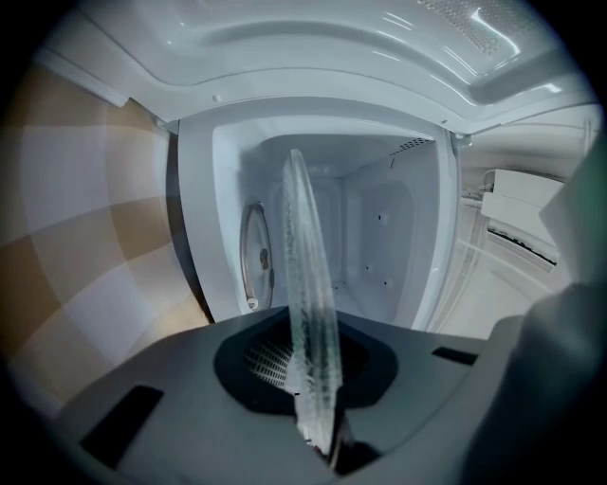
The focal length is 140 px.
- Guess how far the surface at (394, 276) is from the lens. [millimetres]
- Approximately 187mm.
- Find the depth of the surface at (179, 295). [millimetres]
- About 79mm.
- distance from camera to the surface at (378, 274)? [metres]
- Looks like 0.240m.
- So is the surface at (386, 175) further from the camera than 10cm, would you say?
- Yes
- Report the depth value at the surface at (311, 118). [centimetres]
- Around 7.6cm.
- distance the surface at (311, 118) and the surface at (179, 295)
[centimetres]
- Estimated: 15.1cm.
